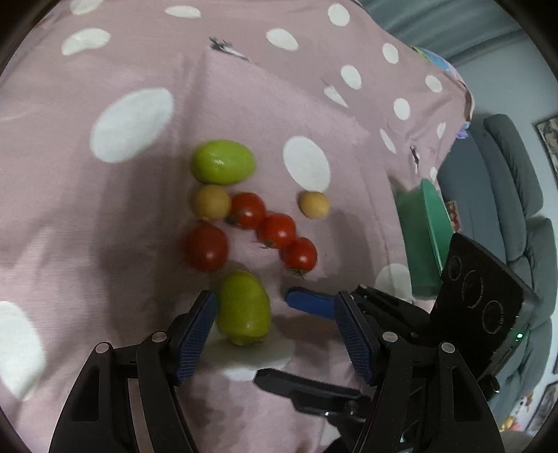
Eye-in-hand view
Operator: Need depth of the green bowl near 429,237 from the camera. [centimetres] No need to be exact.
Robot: About 22cm.
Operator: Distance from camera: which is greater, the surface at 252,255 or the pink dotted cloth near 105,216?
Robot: The surface at 252,255 is the more distant one.
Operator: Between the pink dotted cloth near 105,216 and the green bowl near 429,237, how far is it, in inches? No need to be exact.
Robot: Roughly 12in.
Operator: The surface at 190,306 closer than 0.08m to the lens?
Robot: No.
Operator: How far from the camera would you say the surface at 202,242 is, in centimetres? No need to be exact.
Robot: Roughly 12cm.
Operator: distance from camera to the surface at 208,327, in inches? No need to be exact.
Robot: About 4in from the camera.
